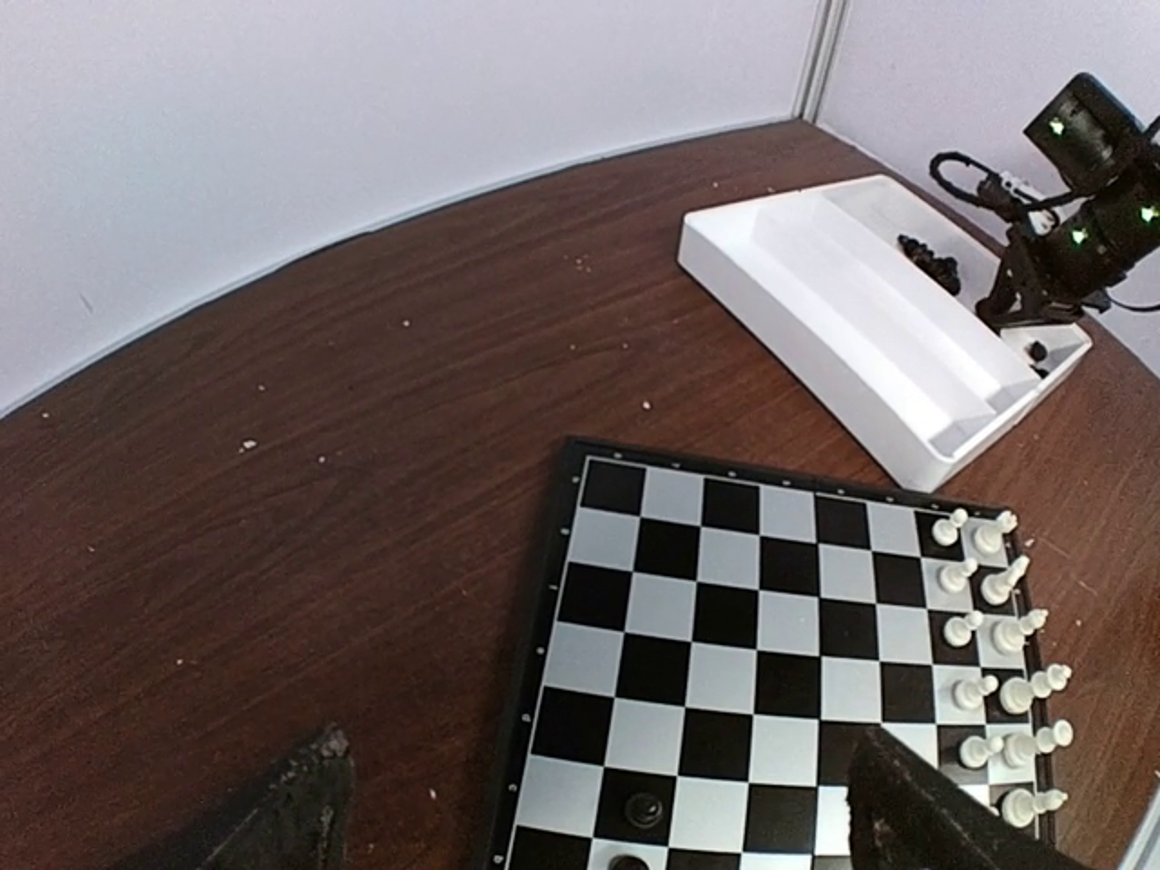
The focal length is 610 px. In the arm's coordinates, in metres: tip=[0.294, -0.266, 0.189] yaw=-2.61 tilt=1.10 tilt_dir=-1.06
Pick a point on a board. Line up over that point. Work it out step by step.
Board: at (734, 615)
Spot straight below the gripper: (580, 828)
Gap right in the picture ≈ 0.072 m
Gap up in the picture ≈ 0.098 m
Picture right, in the arm's axes = (cos(yaw), sin(yaw)) = (cos(-2.61), sin(-2.61)) = (-0.862, -0.507)
Picture up, in the arm's axes = (-sin(yaw), cos(yaw)) = (0.507, -0.862)
Move = gap right × picture right + gap up × picture up = 0.072 × (-0.862, -0.507) + 0.098 × (0.507, -0.862) = (-0.012, -0.121) m
Target = tip + move = (0.294, -0.266) + (-0.012, -0.121) = (0.282, -0.387) m
Length of the move = √((-0.012)² + (-0.121)²) = 0.122 m
Lined up to begin with (within 0.02 m)? 0.122 ≥ 0.02, so no
